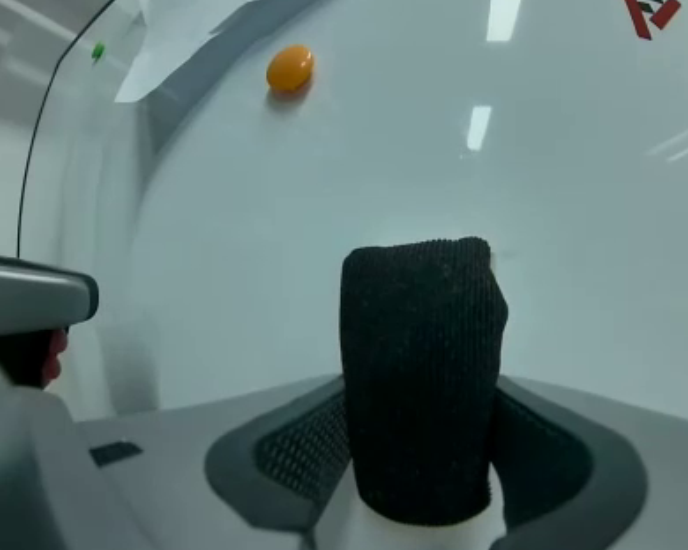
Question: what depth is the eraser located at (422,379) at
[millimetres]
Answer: Roughly 81 millimetres.

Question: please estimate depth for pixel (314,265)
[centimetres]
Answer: Pixel (314,265) sits about 13.1 centimetres away.

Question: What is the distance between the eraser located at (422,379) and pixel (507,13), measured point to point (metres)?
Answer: About 0.183 metres apart.

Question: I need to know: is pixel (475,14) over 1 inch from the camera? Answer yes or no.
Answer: Yes

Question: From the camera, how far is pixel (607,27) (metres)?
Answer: 0.061 metres.

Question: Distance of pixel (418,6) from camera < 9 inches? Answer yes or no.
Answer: Yes

